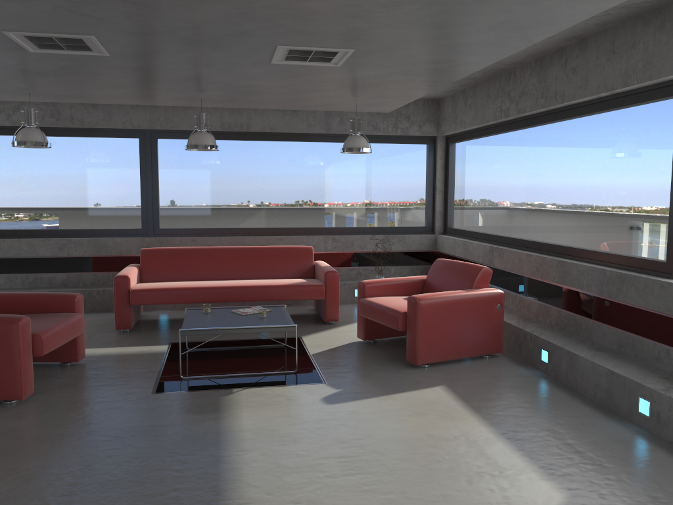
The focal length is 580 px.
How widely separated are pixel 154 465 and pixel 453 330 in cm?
299

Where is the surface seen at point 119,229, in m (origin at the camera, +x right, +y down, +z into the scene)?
(-3.04, -0.33, 8.15)

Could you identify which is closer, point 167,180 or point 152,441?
point 152,441

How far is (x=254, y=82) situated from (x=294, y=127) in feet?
9.37

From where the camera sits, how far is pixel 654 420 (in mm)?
3918

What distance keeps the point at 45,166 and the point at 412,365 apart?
5.75 m

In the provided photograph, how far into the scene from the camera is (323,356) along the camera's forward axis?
18.9ft

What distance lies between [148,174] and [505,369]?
5463 mm

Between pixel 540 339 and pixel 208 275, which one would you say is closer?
pixel 540 339

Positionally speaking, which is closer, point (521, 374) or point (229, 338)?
point (521, 374)

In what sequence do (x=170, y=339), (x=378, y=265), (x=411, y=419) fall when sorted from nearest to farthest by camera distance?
(x=411, y=419) → (x=170, y=339) → (x=378, y=265)

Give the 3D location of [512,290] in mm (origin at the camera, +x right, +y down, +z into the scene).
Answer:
(1996, 437, 6618)

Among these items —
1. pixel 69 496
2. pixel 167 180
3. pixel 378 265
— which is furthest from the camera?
pixel 378 265

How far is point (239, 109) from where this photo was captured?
26.9 ft

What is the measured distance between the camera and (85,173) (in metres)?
8.04

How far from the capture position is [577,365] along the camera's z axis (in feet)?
15.6

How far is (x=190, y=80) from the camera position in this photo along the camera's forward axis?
5.45 m

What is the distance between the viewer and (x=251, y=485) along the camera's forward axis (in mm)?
3213

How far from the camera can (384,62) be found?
15.3 feet

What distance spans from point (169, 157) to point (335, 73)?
3935mm

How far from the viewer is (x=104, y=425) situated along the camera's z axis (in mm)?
4022

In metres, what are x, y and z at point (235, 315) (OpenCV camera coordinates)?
(-0.97, 0.61, 5.60)

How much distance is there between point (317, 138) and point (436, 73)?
3.65m
